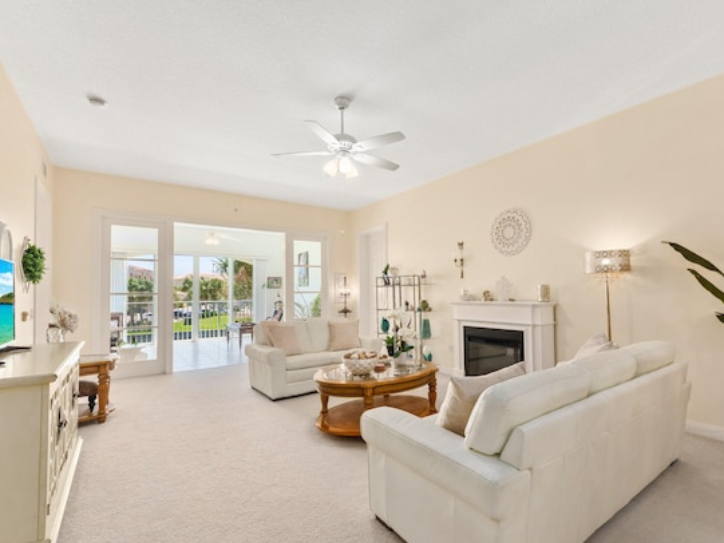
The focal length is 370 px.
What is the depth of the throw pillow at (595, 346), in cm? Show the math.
Edge pixels: (573, 358), (617, 345)
True span ≈ 33.5 cm
Span in the image = √((617 - 573)² + (358 - 345)²) = 46 px
Depth = focal length × true span / span in the image = 370 × 33.5 / 46 = 269.5 cm
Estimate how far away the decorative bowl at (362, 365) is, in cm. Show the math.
Edge pixels: (342, 360), (378, 360)
True span ≈ 33.0 cm
Span in the image = 378 - 342 = 36 px
Depth = focal length × true span / span in the image = 370 × 33.0 / 36 = 339.2 cm
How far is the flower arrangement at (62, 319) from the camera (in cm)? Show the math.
Edge pixels: (63, 307), (63, 334)
True span ≈ 27.1 cm
Span in the image = 334 - 307 = 27 px
Depth = focal length × true span / span in the image = 370 × 27.1 / 27 = 371.4 cm
